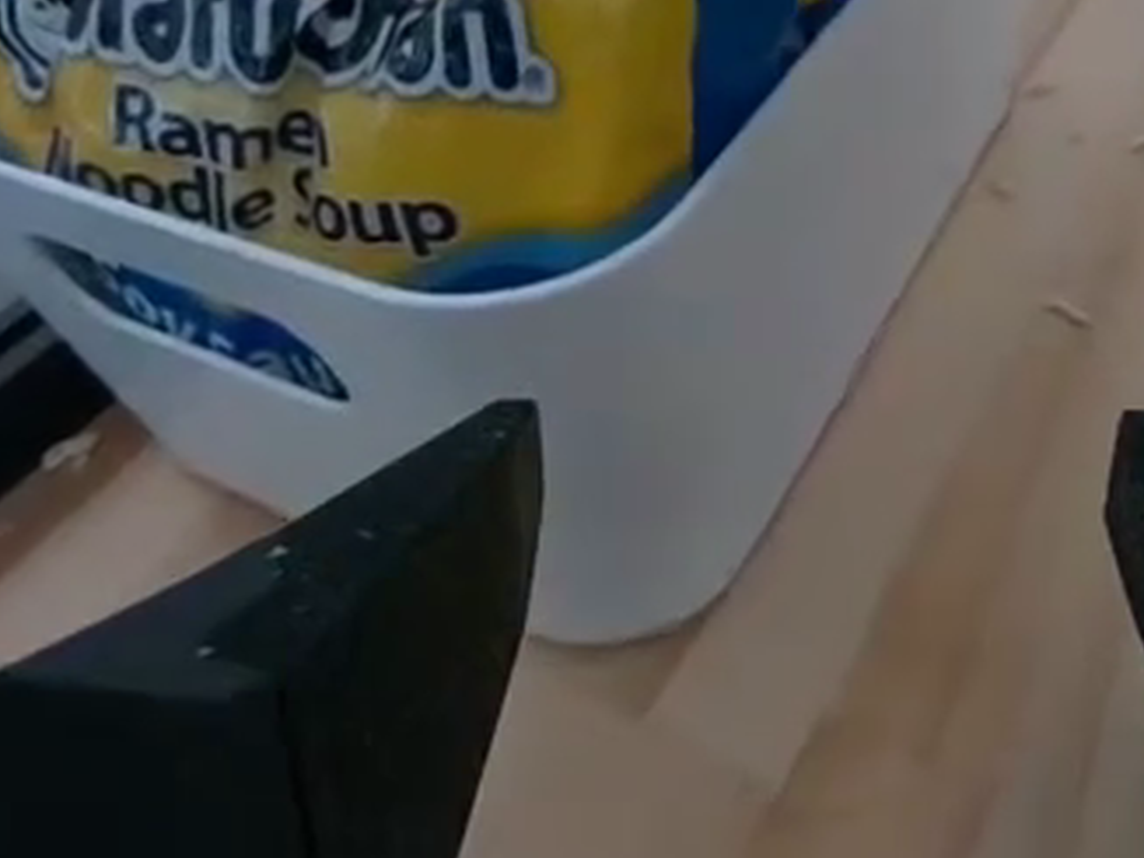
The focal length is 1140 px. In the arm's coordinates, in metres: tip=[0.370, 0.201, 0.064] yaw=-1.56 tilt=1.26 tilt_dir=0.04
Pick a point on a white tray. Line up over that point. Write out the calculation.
White tray: at (683, 348)
Where the gripper would land: (873, 818)
Gap right in the image ≈ -0.019 m
Gap up in the image ≈ 0.029 m
Image right, in the arm's axes = (cos(yaw), sin(yaw)) = (cos(-1.56), sin(-1.56)) = (0.011, -1.000)
Image up, in the arm's axes = (-sin(yaw), cos(yaw)) = (1.000, 0.011)
Move = gap right × image right + gap up × image up = -0.019 × (0.011, -1.000) + 0.029 × (1.000, 0.011) = (0.029, 0.019) m
Goal = tip + move = (0.370, 0.201) + (0.029, 0.019) = (0.399, 0.220) m
Length of the move = √(0.029² + 0.019²) = 0.035 m
Lined up to begin with (within 0.02 m)? 0.035 ≥ 0.02, so no
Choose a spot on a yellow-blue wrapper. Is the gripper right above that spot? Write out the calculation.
Yellow-blue wrapper: at (397, 47)
Where the gripper would land: (873, 818)
Gap right in the image ≈ -0.048 m
Gap up in the image ≈ 0.043 m
Image right, in the arm's axes = (cos(yaw), sin(yaw)) = (cos(-1.56), sin(-1.56)) = (0.011, -1.000)
Image up, in the arm's axes = (-sin(yaw), cos(yaw)) = (1.000, 0.011)
Move = gap right × image right + gap up × image up = -0.048 × (0.011, -1.000) + 0.043 × (1.000, 0.011) = (0.042, 0.048) m
Goal = tip + move = (0.370, 0.201) + (0.042, 0.048) = (0.412, 0.249) m
Length of the move = √(0.042² + 0.048²) = 0.064 m
Lined up (within 0.02 m)? 0.064 ≥ 0.02, so no
